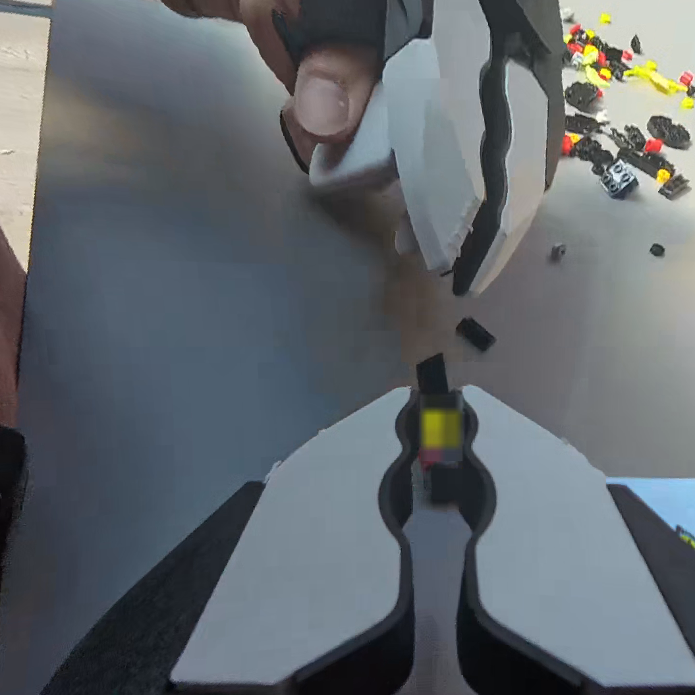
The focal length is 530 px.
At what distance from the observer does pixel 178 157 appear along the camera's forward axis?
27.6 centimetres

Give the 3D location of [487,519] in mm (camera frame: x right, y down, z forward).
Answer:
(24, 29, 82)

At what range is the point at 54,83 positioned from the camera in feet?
0.974

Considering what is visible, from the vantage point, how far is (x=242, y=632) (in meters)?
0.067

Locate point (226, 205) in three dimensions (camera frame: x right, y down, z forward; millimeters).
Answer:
(-47, -58, 260)

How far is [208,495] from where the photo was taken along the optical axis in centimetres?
17.2

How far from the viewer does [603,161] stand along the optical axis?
33.1 centimetres

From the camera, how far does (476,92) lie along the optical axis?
15.7 centimetres

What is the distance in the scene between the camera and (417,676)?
139mm

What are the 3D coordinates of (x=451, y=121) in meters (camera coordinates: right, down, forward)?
(0.029, -0.055, 0.144)

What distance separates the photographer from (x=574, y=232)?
0.284 meters

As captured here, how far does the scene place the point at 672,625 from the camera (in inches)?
2.29
